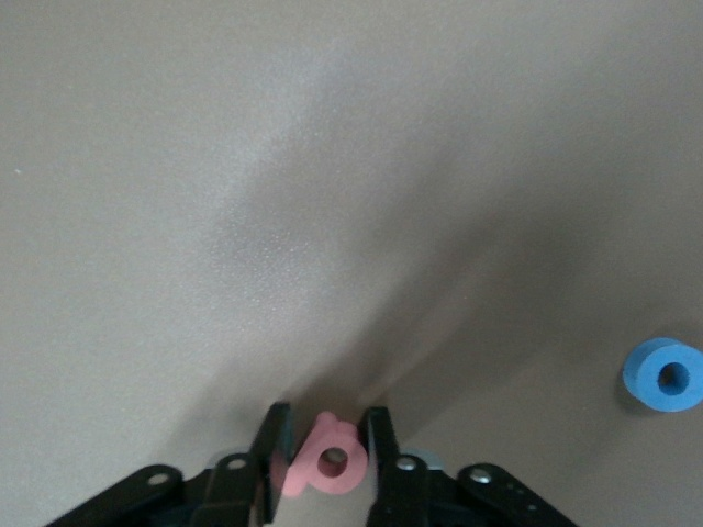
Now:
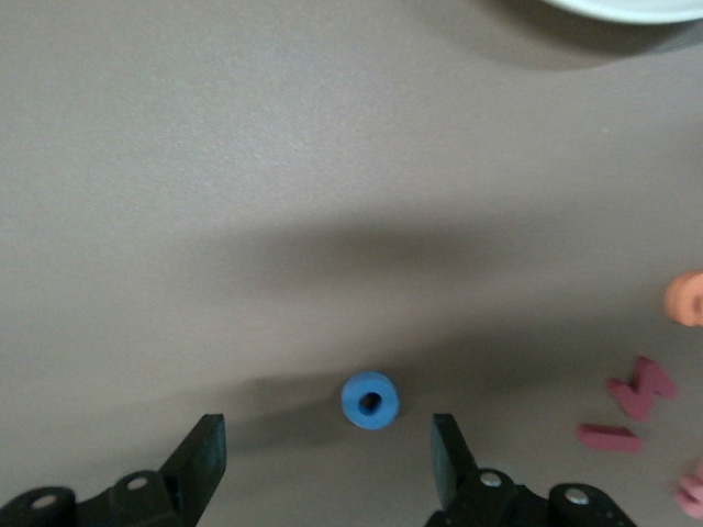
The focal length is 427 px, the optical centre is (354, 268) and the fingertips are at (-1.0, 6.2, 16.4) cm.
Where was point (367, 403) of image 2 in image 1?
[665, 378]
